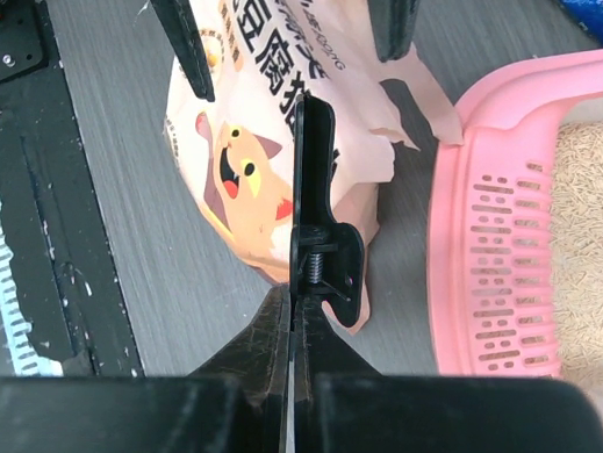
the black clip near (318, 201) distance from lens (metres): 0.148
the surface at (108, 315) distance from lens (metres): 0.421
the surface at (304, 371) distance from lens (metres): 0.082
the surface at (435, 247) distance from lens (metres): 0.294
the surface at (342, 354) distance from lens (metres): 0.091
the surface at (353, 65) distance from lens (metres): 0.282
